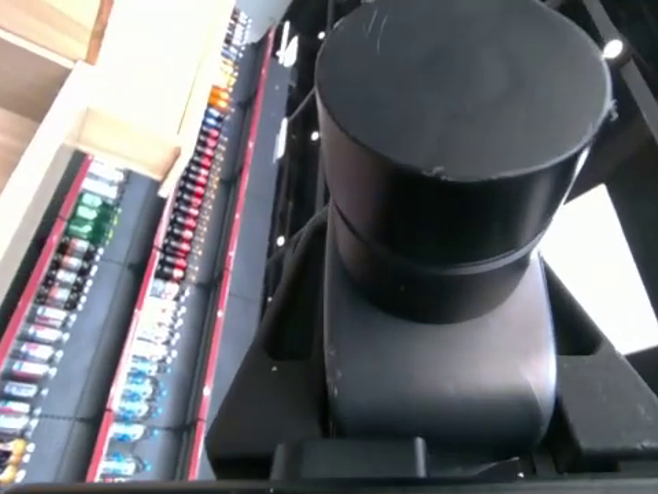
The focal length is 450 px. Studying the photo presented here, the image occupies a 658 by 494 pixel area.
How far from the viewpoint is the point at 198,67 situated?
0.995 metres

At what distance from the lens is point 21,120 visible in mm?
782

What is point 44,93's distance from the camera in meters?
0.743

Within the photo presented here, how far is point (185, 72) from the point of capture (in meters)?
1.022

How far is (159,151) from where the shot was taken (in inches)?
33.59

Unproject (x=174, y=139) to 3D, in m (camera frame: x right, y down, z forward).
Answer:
(-0.278, -0.196, 0.839)

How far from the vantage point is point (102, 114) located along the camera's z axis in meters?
0.790

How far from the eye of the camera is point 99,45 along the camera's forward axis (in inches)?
26.70

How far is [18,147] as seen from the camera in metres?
0.759

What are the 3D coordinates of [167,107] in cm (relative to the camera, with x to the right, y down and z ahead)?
(-32.3, -28.3, 93.5)

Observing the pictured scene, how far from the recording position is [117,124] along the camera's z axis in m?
0.805
